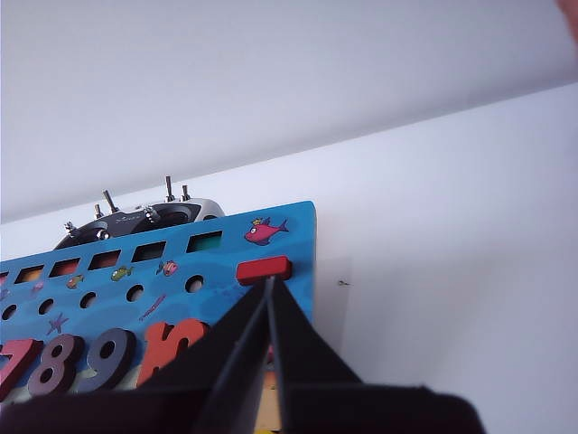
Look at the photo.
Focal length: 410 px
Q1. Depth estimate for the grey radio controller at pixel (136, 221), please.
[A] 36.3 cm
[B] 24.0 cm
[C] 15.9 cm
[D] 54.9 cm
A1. A

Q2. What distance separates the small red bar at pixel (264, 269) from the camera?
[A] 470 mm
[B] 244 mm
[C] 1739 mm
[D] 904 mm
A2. B

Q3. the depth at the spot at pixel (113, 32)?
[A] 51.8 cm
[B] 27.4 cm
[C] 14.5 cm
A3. A

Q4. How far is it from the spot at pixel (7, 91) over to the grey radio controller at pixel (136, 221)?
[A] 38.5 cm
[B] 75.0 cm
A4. A

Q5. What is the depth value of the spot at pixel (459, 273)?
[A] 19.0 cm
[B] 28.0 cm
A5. B

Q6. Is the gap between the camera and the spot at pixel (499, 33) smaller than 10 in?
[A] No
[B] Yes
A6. A

